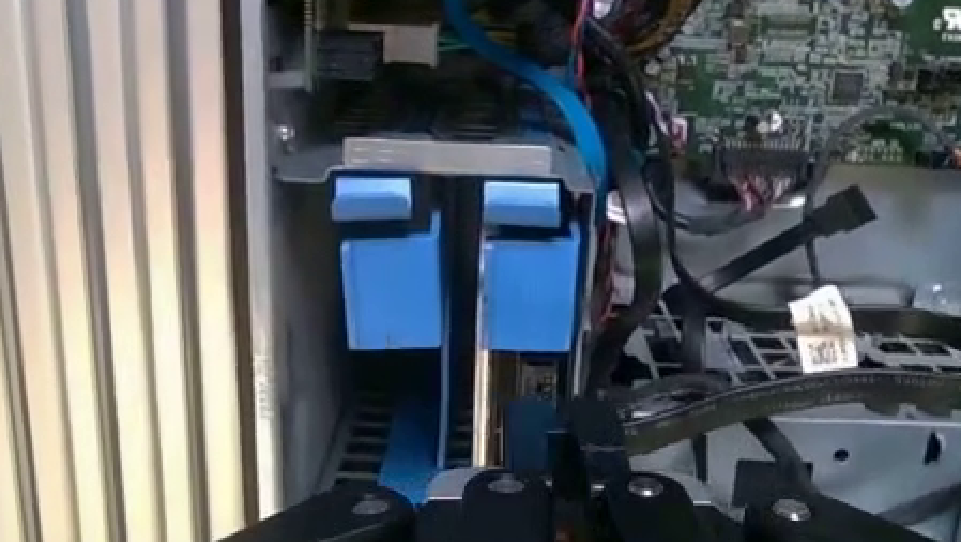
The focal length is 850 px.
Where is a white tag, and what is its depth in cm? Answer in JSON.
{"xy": [822, 322], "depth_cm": 22.9}
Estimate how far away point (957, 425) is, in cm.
25.6
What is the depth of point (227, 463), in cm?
37.4
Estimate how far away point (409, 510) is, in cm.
10.6
